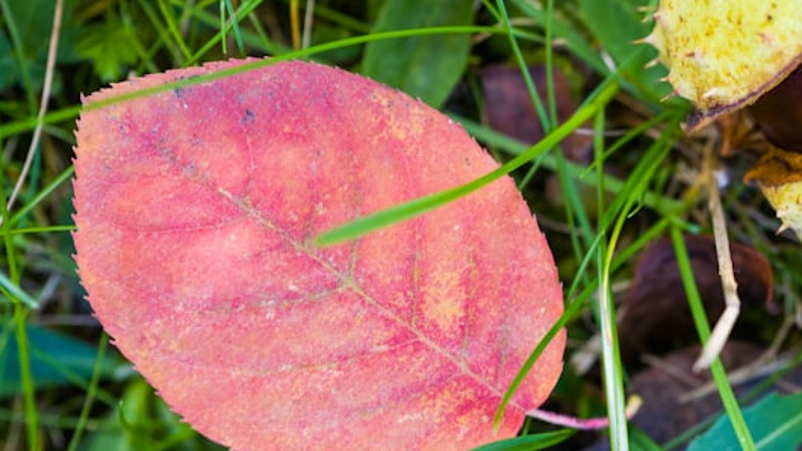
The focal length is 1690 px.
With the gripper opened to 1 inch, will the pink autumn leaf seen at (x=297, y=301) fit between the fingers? No
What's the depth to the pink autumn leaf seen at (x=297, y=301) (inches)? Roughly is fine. About 7 inches
